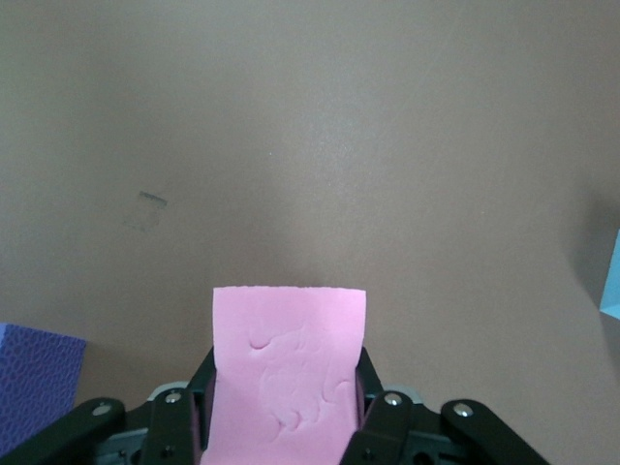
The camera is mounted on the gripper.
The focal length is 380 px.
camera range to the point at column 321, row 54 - 11.2 inches
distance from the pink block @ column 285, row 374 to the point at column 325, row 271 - 3.6 inches
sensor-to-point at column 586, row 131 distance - 10.3 inches
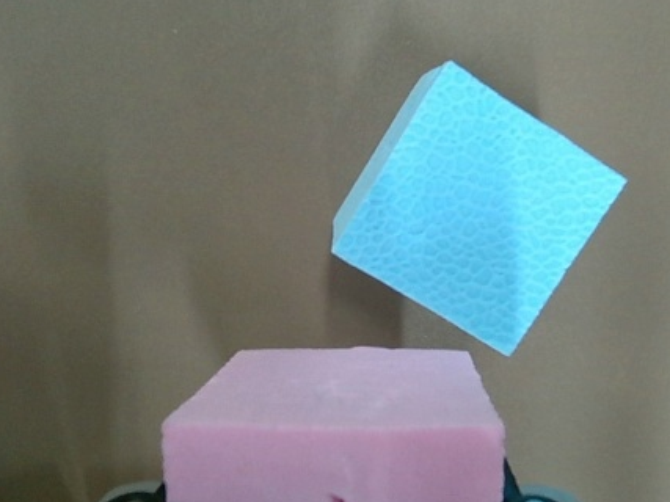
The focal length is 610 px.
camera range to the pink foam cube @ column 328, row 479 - 4.3 inches
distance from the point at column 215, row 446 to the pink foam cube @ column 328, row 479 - 0.8 inches
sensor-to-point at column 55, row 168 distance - 8.7 inches
